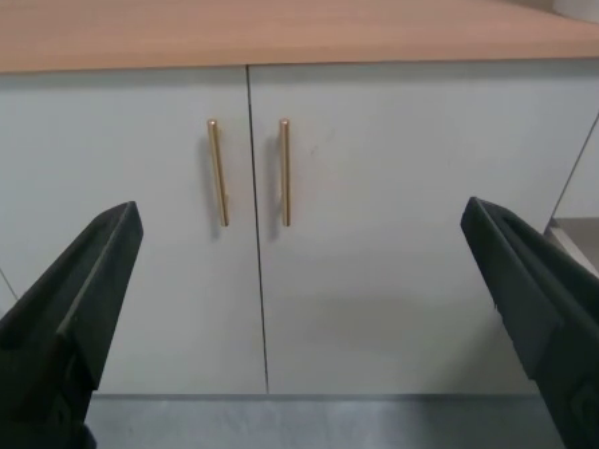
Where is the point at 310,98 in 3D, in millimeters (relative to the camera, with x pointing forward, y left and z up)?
(489, -10, 139)

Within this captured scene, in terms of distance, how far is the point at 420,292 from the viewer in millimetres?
708

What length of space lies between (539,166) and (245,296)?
0.446 m

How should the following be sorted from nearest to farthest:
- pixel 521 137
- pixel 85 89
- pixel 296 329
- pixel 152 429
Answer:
1. pixel 85 89
2. pixel 521 137
3. pixel 296 329
4. pixel 152 429

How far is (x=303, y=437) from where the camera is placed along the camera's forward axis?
35.51 inches

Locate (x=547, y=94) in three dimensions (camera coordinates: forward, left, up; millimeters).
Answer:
(507, -275, 145)

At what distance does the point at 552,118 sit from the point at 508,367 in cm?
52.5

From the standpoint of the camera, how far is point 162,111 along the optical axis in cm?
48.7

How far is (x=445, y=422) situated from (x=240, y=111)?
801 mm

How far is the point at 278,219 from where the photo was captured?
59.6 centimetres

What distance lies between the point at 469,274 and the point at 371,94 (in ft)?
1.129

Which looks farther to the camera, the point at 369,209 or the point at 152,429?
the point at 152,429

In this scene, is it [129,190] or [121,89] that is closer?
[121,89]

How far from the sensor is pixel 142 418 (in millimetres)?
913

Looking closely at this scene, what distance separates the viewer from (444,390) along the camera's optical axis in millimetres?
894

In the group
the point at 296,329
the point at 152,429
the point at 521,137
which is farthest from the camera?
the point at 152,429

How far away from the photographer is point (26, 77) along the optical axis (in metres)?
0.451

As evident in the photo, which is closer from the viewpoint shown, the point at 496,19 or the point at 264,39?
the point at 264,39

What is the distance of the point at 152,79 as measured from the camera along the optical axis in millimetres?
462

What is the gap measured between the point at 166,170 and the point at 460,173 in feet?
1.209

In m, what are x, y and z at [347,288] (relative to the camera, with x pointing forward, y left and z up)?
(0.691, -0.073, -0.101)

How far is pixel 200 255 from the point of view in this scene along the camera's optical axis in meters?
0.627

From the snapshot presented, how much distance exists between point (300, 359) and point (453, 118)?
500 mm
